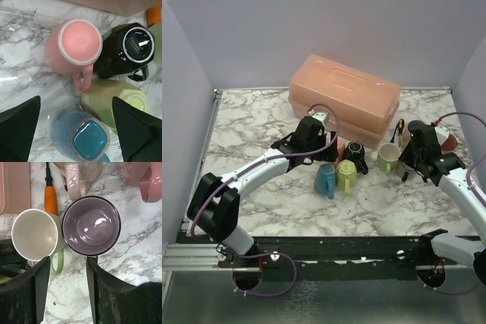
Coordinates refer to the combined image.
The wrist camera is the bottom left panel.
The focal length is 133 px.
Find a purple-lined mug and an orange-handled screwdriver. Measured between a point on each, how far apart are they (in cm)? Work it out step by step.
Purple-lined mug: at (91, 226), depth ≈ 27.5 cm
Orange-handled screwdriver: at (50, 197), depth ≈ 27.3 cm
Difference in the image plane ≈ 10.3 cm
Depth difference = 27.5 − 27.3 = 0.2 cm
Total distance = √(difference in the image plane² + depth difference²) = √(10.3² + 0.2²) = 10.3 cm
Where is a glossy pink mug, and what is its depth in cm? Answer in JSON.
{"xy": [77, 178], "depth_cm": 18.4}
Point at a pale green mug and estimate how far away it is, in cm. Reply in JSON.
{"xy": [34, 234], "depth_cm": 25.3}
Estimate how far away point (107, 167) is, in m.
0.26
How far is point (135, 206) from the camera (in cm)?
25.7
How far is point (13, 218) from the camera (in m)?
0.32
